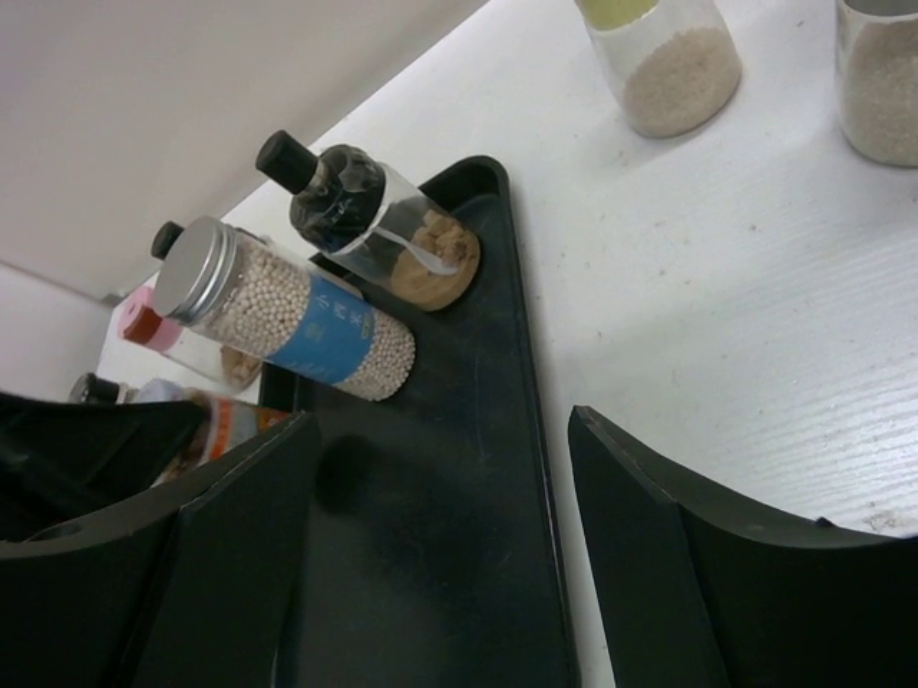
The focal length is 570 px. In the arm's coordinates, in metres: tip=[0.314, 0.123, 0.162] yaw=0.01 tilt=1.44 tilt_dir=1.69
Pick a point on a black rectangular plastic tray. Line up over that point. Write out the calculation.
Black rectangular plastic tray: pixel (432, 586)
Spot straight below the gripper: (657, 518)
Gap right in the picture ≈ -0.129 m
Gap up in the picture ≈ -0.017 m
Picture right, in the arm's axes = (cos(yaw), sin(yaw)) = (cos(0.01), sin(0.01)) = (1.000, 0.010)
Picture up, in the arm's axes = (-sin(yaw), cos(yaw)) = (-0.010, 1.000)
Move = gap right * picture right + gap up * picture up = -0.129 * (1.000, 0.010) + (-0.017) * (-0.010, 1.000) = (-0.129, -0.018) m
Goal = tip + move = (0.314, 0.123) + (-0.129, -0.018) = (0.185, 0.105) m
Distance to move = sqrt((-0.129)^2 + (-0.018)^2) = 0.130 m
Lined up already (within 0.02 m)? 0.130 >= 0.02, so no
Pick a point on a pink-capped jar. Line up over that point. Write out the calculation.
Pink-capped jar: pixel (221, 364)
Spot straight below the gripper: (657, 518)
Gap right in the picture ≈ -0.340 m
Gap up in the picture ≈ 0.176 m
Picture right, in the arm's axes = (cos(yaw), sin(yaw)) = (cos(0.01), sin(0.01)) = (1.000, 0.010)
Picture up, in the arm's axes = (-sin(yaw), cos(yaw)) = (-0.010, 1.000)
Move = gap right * picture right + gap up * picture up = -0.340 * (1.000, 0.010) + 0.176 * (-0.010, 1.000) = (-0.342, 0.173) m
Goal = tip + move = (0.314, 0.123) + (-0.342, 0.173) = (-0.028, 0.296) m
Distance to move = sqrt((-0.342)^2 + 0.173^2) = 0.383 m
Lined up already (within 0.02 m)? 0.383 >= 0.02, so no
